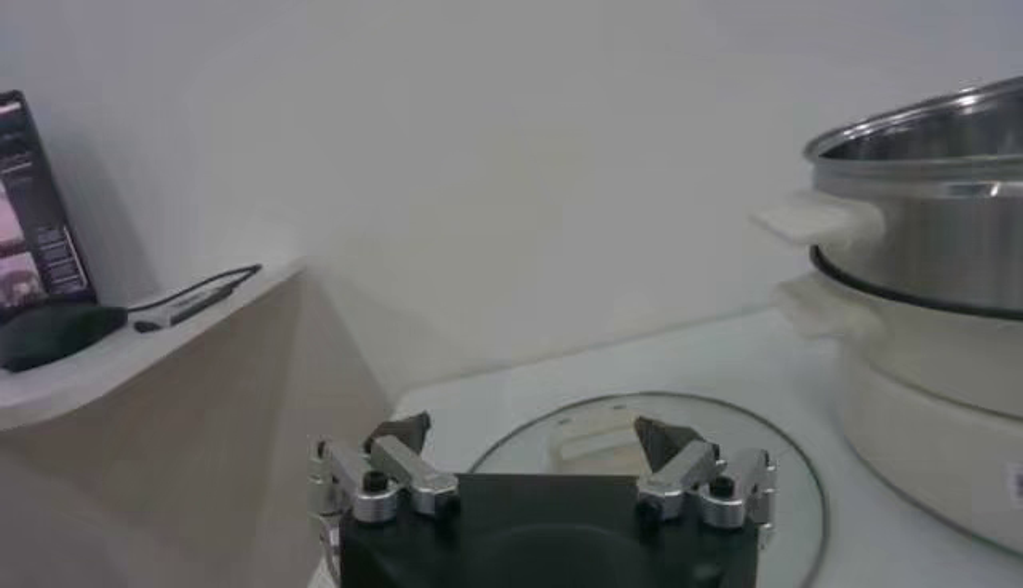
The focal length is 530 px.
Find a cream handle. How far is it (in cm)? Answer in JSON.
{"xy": [822, 219], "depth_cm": 29.6}
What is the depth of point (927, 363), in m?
0.28
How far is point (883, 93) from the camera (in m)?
0.55
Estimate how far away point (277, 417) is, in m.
0.73
